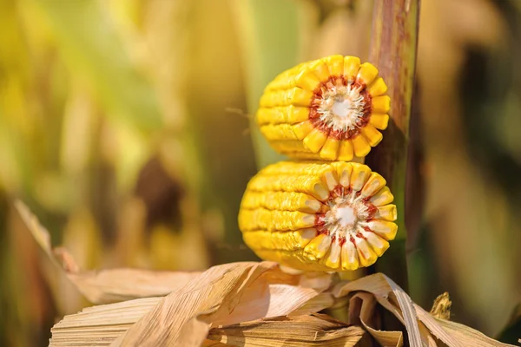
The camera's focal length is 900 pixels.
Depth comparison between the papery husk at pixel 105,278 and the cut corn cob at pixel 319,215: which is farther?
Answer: The papery husk.
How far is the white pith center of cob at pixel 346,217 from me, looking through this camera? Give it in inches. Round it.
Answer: 16in.
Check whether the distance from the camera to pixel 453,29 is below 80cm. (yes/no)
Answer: Yes.
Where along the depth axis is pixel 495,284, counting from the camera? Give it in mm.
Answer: 511mm.
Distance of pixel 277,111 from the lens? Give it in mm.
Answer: 425mm.
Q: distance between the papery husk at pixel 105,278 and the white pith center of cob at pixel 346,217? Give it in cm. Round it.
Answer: 14cm.
